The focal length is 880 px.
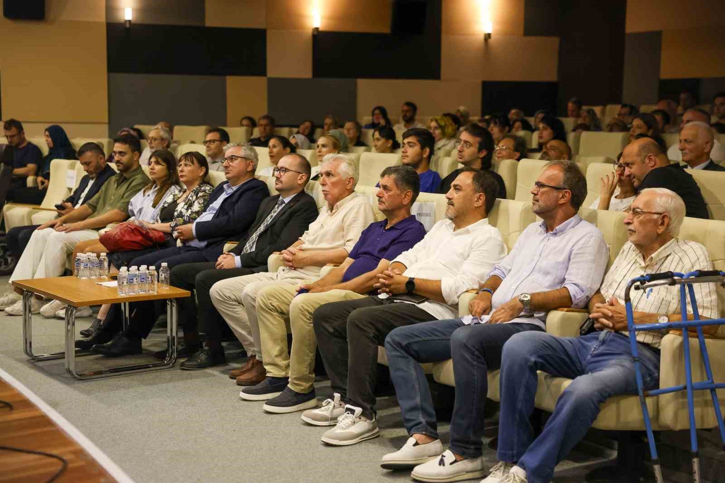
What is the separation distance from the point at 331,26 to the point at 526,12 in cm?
333

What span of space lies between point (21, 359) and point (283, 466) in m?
2.27

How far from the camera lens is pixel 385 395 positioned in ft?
13.8

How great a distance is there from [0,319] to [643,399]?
443 cm

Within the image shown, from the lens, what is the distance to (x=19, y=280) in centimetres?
489

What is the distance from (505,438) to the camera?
2.95 m

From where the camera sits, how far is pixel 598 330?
320 centimetres

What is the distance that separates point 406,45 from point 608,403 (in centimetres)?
1123

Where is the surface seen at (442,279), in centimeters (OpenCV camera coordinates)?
(33, 16, 365)

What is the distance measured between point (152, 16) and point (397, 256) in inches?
359

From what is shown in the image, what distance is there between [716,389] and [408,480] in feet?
3.60

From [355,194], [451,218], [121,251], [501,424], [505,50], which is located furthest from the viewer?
[505,50]

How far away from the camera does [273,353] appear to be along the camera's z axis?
408cm

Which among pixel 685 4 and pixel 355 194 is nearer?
pixel 355 194

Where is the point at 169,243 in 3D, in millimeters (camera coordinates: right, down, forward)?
(-1218, 10, 5523)

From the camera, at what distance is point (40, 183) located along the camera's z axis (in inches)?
343

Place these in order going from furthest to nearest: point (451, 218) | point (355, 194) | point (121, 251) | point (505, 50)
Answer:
point (505, 50) → point (121, 251) → point (355, 194) → point (451, 218)

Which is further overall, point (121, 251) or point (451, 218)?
point (121, 251)

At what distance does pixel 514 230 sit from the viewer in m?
3.82

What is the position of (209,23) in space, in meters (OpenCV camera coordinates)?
(-2.17, -3.09, 12.45)

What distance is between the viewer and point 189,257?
512 centimetres

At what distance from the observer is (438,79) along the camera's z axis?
542 inches

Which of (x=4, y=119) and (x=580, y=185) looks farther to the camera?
(x=4, y=119)
